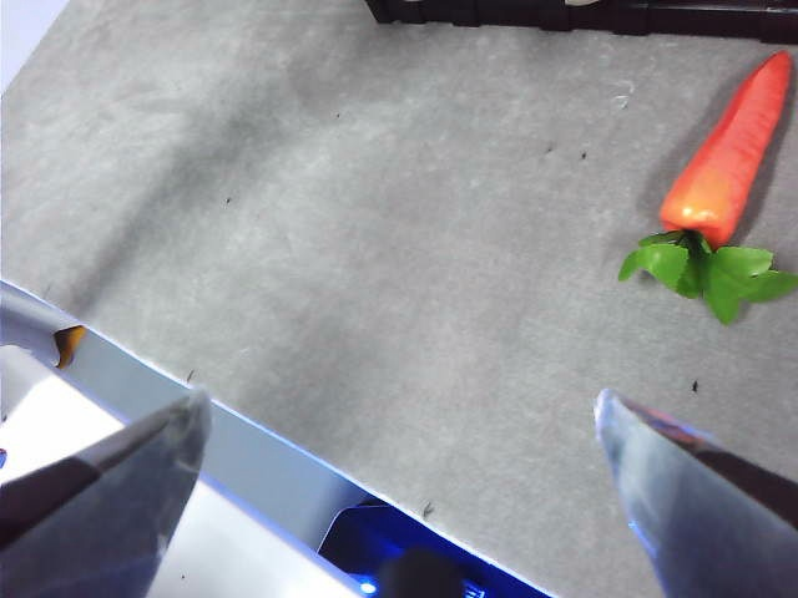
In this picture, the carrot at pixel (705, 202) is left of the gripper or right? Right.
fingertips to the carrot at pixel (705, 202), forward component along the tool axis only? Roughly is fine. 18 centimeters.
